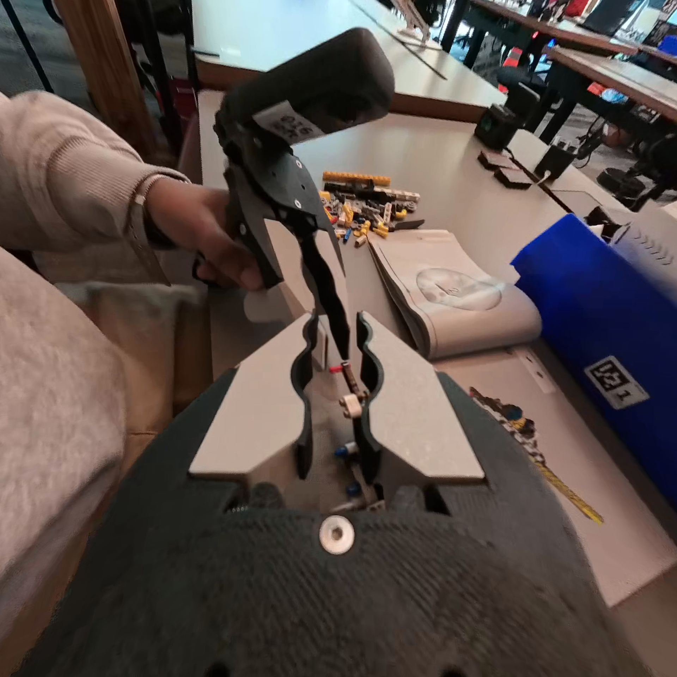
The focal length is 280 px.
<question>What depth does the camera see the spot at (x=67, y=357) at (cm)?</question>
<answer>About 16.0 cm</answer>
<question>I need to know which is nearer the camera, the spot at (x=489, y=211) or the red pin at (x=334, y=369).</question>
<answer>The red pin at (x=334, y=369)</answer>
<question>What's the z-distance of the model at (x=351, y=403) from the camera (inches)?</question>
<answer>About 7.2 in</answer>
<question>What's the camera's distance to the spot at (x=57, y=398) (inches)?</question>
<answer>About 5.7 in</answer>
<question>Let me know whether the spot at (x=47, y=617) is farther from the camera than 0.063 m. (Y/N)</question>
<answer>Y</answer>
